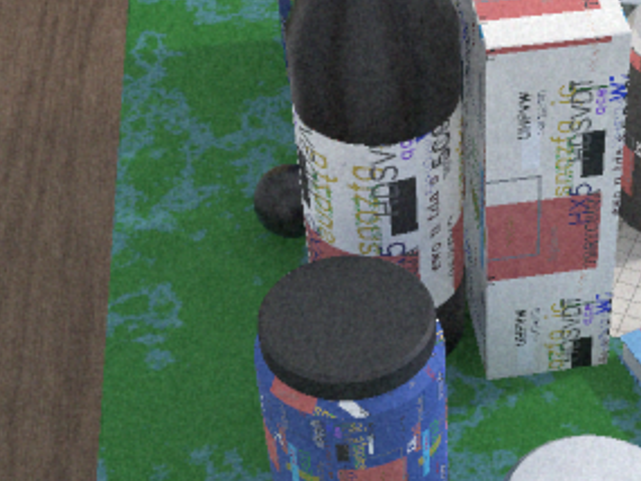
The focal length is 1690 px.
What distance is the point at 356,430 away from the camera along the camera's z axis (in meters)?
0.70

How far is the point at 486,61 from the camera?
0.70 meters

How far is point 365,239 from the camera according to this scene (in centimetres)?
77.9

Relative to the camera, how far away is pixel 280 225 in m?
0.90

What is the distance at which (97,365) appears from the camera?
5.793 ft

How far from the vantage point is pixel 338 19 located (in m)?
0.71

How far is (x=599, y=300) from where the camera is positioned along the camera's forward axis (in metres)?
0.80

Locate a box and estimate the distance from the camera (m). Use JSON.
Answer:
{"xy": [531, 100], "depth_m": 0.716}
